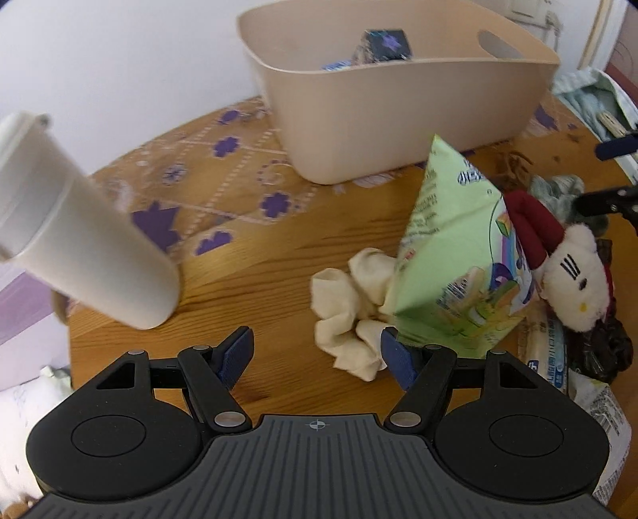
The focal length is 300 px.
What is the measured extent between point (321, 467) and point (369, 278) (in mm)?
158

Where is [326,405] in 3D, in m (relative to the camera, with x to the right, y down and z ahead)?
(0.001, 0.096, 0.193)

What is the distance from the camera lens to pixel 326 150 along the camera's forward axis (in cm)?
21.0

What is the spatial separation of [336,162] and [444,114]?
99 millimetres

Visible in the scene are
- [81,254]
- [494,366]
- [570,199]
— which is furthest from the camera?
[570,199]

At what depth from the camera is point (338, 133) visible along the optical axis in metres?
0.20

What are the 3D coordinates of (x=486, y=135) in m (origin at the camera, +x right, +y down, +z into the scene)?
(0.164, -0.134, 0.247)

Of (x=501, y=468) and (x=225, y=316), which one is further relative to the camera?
(x=225, y=316)

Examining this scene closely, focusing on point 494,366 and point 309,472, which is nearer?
point 309,472

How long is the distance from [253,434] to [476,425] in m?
0.05

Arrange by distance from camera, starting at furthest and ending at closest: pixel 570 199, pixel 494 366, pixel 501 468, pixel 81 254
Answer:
pixel 570 199, pixel 81 254, pixel 494 366, pixel 501 468

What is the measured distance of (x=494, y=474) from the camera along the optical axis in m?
0.04

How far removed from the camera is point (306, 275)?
0.23m

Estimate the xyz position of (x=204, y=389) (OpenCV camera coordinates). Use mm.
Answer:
(-34, 34, 73)

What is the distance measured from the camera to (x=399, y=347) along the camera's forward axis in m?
0.11

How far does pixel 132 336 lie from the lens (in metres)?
0.22

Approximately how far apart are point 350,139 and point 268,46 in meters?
0.17

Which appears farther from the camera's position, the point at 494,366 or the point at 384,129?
the point at 384,129

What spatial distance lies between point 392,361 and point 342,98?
155mm

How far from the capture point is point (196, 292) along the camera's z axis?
0.763ft

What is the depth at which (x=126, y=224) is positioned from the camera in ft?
0.55

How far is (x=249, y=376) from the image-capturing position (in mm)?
204

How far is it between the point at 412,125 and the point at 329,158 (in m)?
0.07
